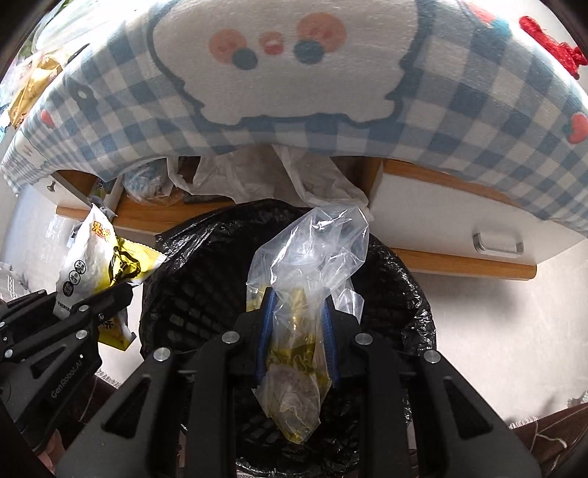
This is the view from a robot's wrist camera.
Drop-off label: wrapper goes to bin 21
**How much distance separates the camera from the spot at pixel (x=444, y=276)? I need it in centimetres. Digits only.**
43.8

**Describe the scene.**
A black gripper holds a crumpled clear plastic wrapper over a round bin lined with a black bag. Another black gripper at the left holds a white and yellow wrapper. Behind them is a table with a blue and white checked cloth and a white drawer with a metal handle.

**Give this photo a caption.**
Two black grippers hold crumpled wrappers near a black-lined bin beside a table with a checked cloth.

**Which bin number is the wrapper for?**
Bin 21

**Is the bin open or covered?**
Open

